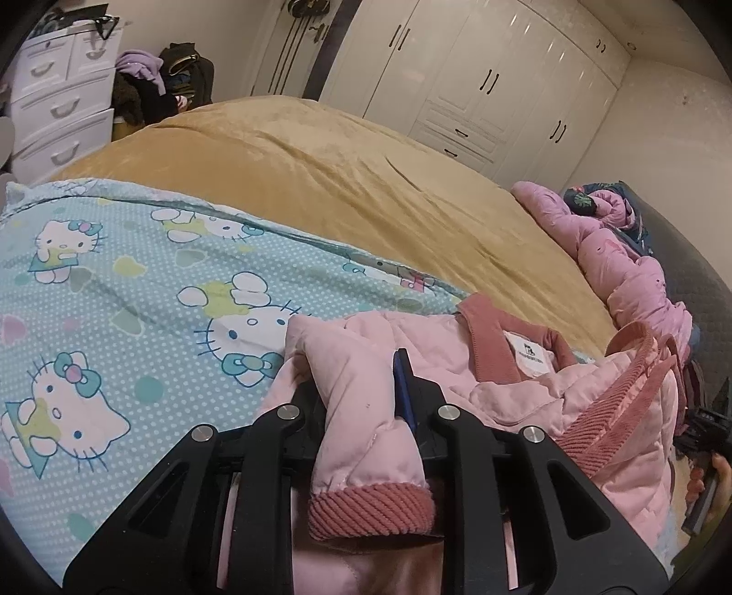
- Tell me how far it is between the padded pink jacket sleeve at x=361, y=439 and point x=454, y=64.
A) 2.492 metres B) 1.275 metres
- A) 2.492 metres
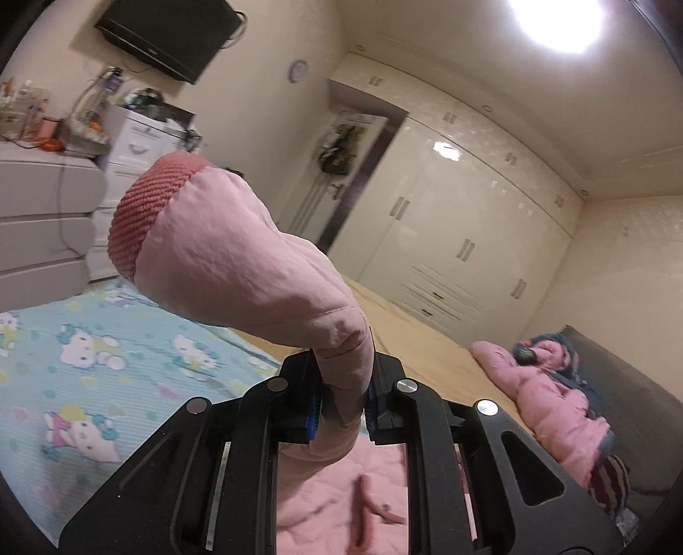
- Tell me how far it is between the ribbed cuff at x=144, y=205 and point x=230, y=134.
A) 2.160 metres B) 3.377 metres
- A) 2.160 metres
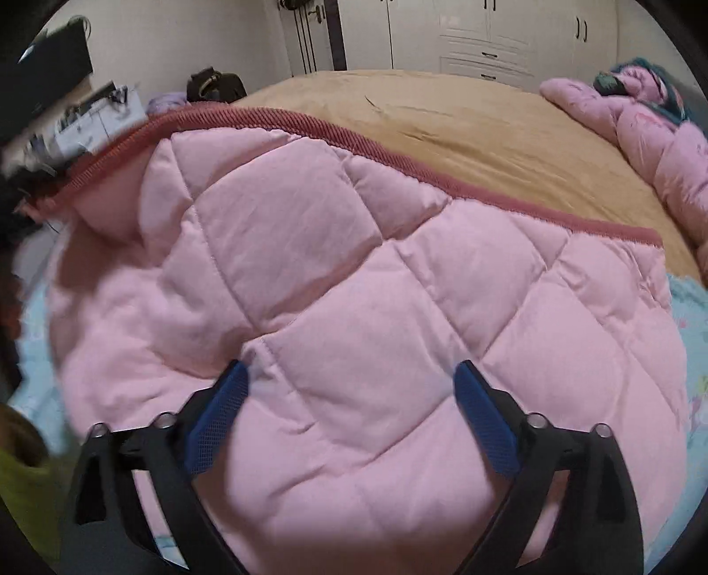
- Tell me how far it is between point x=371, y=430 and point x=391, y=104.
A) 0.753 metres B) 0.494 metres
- A) 0.753 metres
